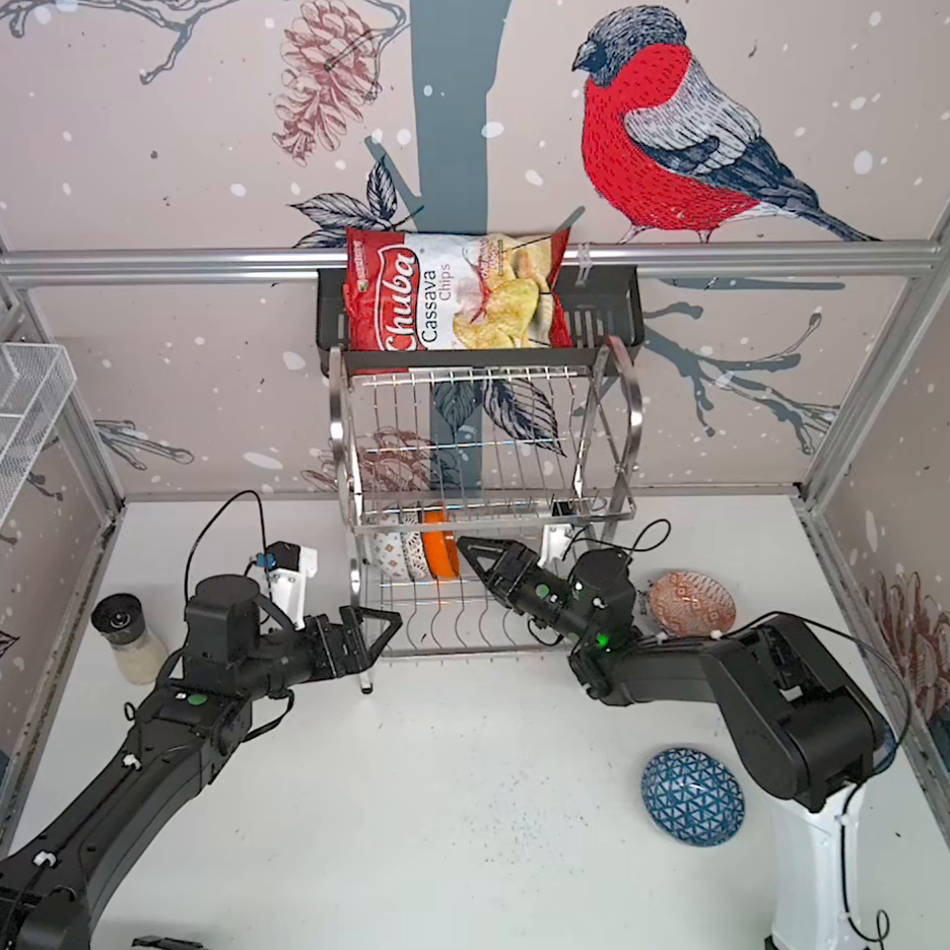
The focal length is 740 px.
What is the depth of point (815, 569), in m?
1.159
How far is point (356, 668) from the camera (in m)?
0.721
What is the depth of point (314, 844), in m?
0.880
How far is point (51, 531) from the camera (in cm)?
113.3
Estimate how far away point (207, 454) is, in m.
1.235
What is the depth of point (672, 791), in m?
0.896
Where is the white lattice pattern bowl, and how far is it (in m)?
(415, 552), 1.005 m
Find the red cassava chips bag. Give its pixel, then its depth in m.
(406, 292), 0.910 m
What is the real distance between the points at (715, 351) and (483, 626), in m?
0.547
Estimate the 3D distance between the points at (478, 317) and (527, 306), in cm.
6.1
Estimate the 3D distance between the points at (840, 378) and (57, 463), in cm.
122.6
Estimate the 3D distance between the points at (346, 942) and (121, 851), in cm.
39.3
